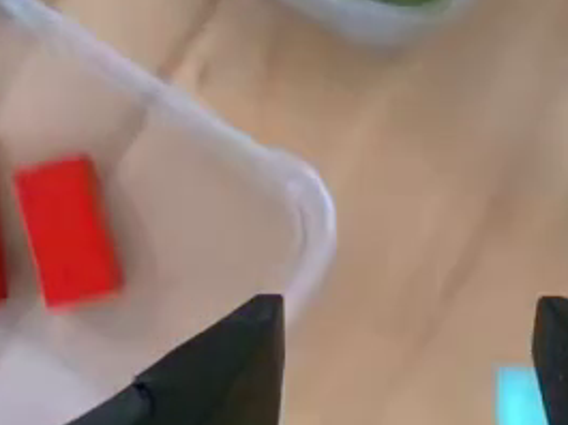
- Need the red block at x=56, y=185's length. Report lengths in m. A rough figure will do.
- around 0.06 m
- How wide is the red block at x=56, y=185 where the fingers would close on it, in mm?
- It's about 32 mm across.
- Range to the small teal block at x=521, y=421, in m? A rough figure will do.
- I'd estimate 0.30 m.
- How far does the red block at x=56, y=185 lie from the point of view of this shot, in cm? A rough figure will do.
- Estimated at 29 cm.
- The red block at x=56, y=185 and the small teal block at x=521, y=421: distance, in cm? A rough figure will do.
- About 22 cm.
